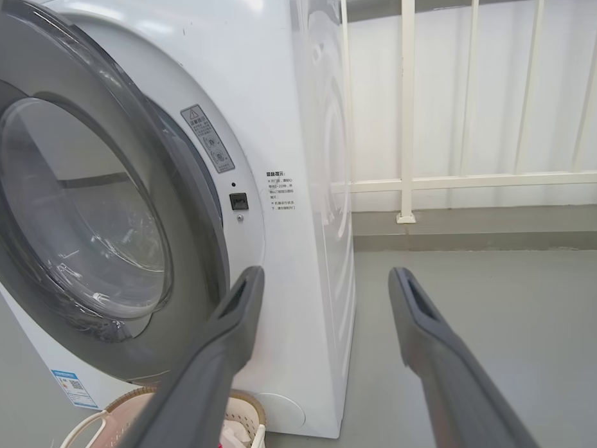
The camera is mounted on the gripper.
For the spot at (81, 223) versus the spot at (570, 361), closer to the camera is the spot at (81, 223).
The estimated distance from the spot at (198, 59) to the spot at (467, 319) is 79.9 cm.
As for the spot at (467, 319) and the spot at (416, 209), the farther away is the spot at (416, 209).
Of the spot at (198, 59) and the spot at (532, 216), the one nearer the lens is the spot at (198, 59).
